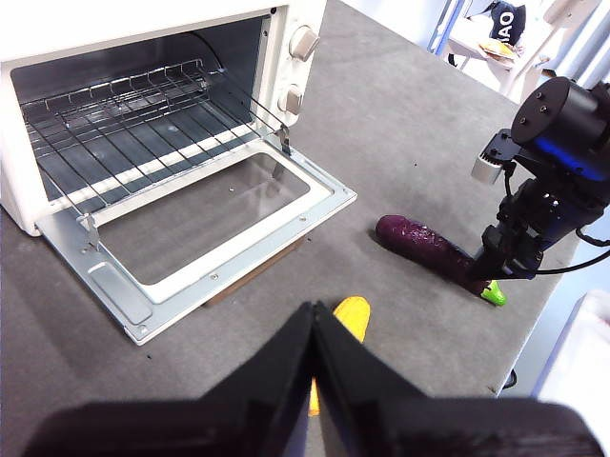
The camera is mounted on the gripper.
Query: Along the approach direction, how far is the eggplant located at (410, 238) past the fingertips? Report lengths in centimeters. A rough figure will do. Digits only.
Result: 37
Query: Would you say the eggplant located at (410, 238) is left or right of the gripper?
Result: right
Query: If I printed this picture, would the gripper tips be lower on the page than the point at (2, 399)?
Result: no
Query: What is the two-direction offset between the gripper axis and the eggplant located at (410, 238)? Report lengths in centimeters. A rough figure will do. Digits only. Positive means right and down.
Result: [11, 12]
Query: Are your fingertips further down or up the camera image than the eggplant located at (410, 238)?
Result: down
